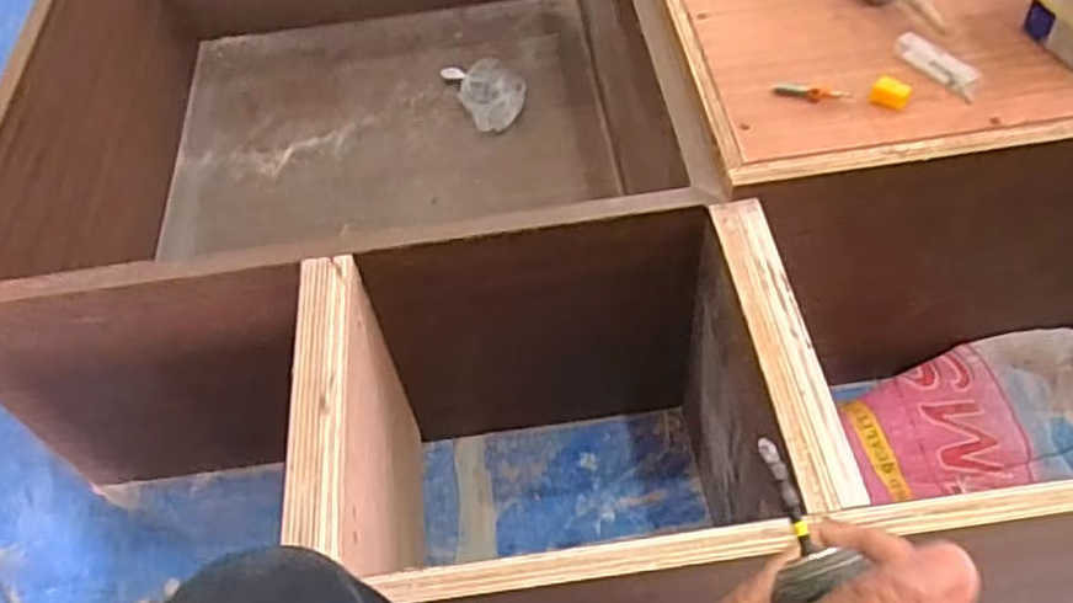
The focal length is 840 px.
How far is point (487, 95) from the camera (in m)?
1.204
